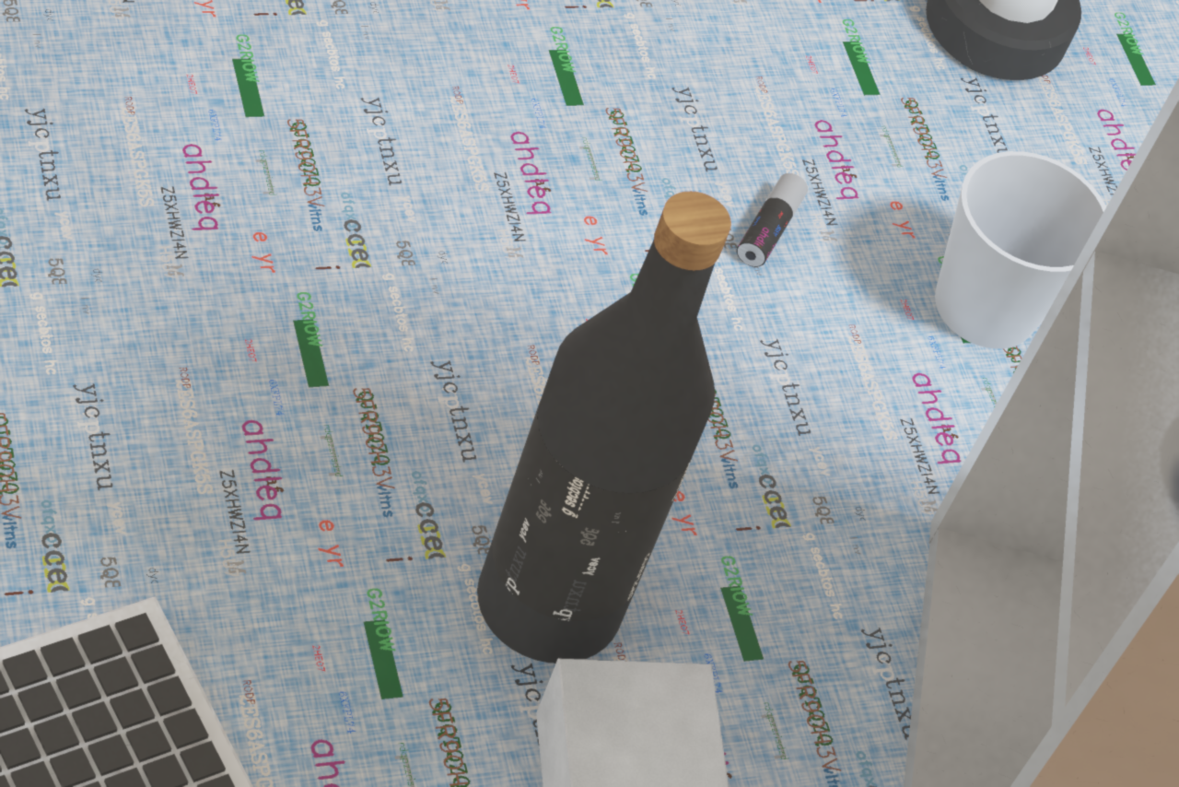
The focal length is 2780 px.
distant one of the battery located at column 772, row 219, the surface at column 266, row 778	the battery located at column 772, row 219
the bottle located at column 607, row 451 observed depth	1.25m
deeper of the surface at column 562, row 549 and the surface at column 627, row 37	the surface at column 627, row 37
less depth (the surface at column 370, row 308 vs the surface at column 1176, row 241)	the surface at column 1176, row 241
Distance (the surface at column 1176, row 241, the cup located at column 1024, row 226)	0.31m
